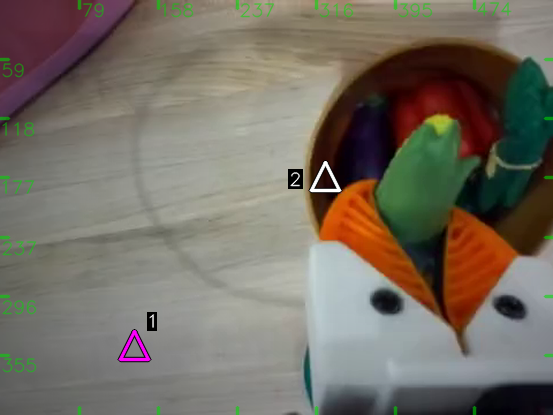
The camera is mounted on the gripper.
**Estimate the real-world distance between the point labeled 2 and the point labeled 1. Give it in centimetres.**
23.2 cm

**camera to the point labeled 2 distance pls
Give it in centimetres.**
28.6 cm

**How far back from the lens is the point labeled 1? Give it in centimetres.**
37.6 cm

